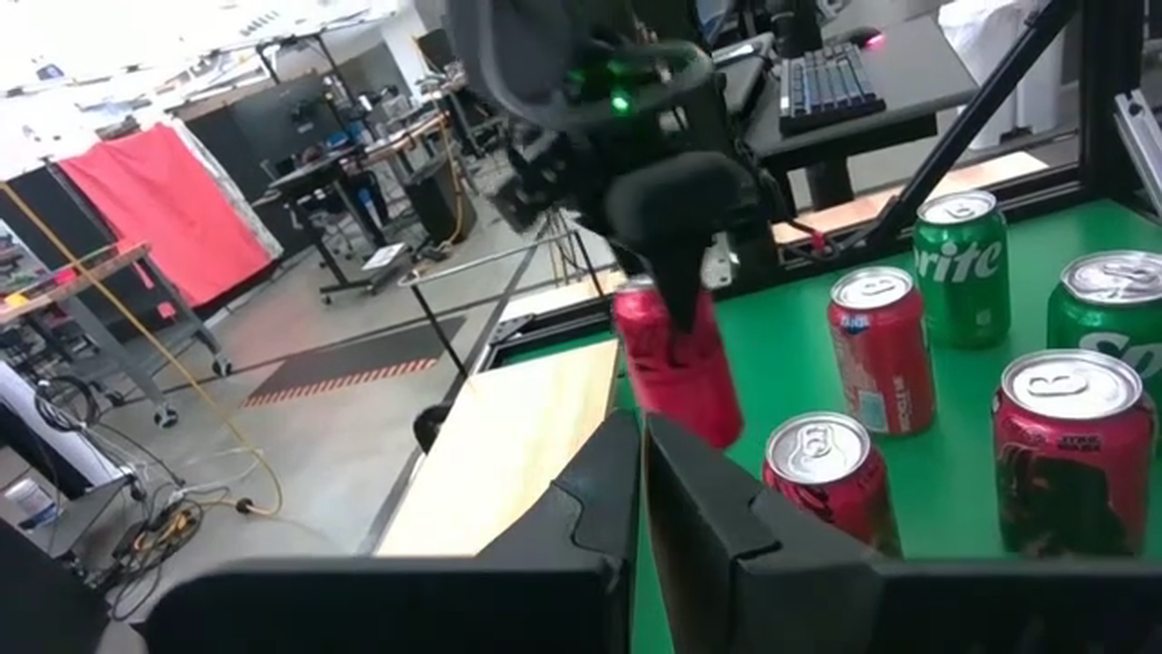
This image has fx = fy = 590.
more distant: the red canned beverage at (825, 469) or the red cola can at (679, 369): the red cola can
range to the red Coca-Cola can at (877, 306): 40.4 cm
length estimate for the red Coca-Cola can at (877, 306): 12.8 cm
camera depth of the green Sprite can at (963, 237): 45.5 cm
